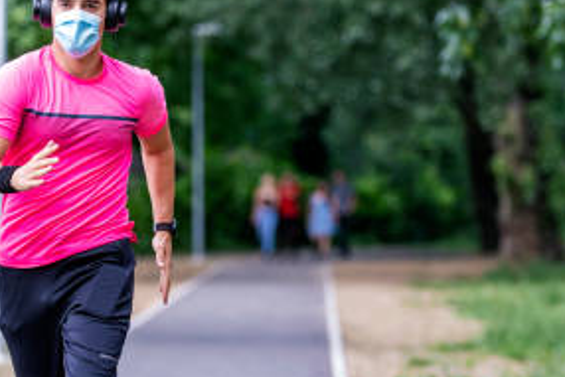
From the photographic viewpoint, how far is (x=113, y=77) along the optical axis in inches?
239

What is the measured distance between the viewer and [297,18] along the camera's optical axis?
3225 cm

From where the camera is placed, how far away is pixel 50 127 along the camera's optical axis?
5.93m

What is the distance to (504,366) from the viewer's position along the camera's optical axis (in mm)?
14873

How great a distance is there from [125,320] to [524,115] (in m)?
26.0

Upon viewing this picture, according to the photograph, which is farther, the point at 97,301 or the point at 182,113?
the point at 182,113

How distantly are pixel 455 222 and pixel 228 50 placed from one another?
1706cm

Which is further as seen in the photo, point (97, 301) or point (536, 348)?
point (536, 348)

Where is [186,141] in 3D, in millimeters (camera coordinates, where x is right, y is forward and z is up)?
(-2503, 47144, 1237)

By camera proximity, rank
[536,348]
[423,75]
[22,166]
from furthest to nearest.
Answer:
[423,75], [536,348], [22,166]

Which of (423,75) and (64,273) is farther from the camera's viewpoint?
(423,75)

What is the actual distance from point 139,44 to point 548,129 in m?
9.07

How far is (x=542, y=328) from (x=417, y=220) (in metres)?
39.7

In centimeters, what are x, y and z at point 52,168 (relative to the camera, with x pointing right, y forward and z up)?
(-76, 594, 7)

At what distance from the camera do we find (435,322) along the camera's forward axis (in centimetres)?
2059

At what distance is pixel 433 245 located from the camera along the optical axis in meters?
55.5

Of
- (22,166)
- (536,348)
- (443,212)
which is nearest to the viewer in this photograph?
(22,166)

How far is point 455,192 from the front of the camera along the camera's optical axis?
60.2 m

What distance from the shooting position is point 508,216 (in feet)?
108

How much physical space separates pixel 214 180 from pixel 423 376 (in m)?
34.9

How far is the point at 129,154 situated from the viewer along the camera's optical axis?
242 inches

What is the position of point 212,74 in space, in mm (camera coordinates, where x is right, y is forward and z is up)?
(-1790, 46112, 2918)

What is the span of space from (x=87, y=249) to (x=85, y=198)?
17cm
